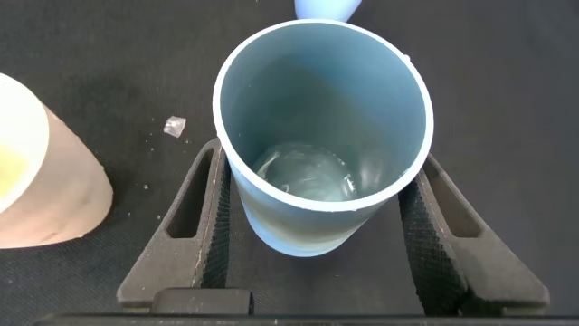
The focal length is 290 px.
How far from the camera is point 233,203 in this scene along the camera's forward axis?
22.3 cm

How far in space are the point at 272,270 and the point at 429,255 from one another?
5.60 inches

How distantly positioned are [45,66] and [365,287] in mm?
310

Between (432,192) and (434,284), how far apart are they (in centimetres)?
3.1

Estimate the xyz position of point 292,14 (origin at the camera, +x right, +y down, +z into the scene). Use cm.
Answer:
(0.9, -15.1, 29.7)

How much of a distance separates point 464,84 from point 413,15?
0.096m

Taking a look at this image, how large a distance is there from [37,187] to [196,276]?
99mm

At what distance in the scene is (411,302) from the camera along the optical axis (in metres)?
0.206

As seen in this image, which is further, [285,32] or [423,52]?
[423,52]

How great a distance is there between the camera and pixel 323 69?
0.121 metres

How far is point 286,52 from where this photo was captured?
0.112 m

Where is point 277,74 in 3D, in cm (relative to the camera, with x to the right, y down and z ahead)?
(-0.3, -3.6, 12.0)

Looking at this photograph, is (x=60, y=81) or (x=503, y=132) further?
(x=503, y=132)

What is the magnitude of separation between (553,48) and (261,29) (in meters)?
0.333

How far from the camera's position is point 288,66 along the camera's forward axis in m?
0.119

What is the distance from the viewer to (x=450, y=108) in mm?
275

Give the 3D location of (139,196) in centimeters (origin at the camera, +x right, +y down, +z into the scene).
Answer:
(-10.8, 2.6, 21.9)

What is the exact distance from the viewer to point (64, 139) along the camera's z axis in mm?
140

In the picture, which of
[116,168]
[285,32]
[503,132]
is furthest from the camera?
[503,132]

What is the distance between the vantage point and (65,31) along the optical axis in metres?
0.256

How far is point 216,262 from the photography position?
0.085 m

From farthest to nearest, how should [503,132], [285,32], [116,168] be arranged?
[503,132], [116,168], [285,32]

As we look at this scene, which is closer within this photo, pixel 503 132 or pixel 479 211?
pixel 479 211
